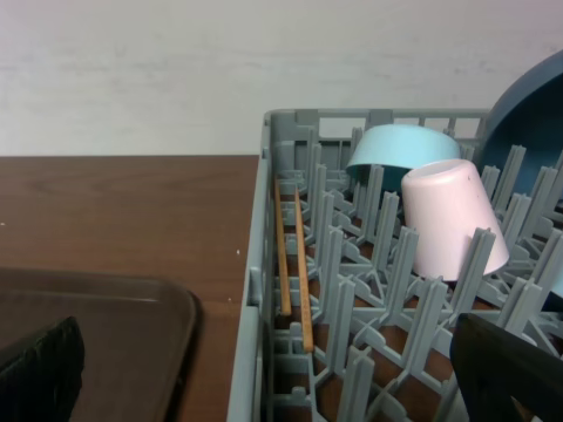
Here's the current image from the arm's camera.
depth reading for the point at (231,101) = 0.574m.
depth diff the point at (13,222) - the point at (330,291) = 0.137m.
the point at (533,250) z-depth = 0.383m.
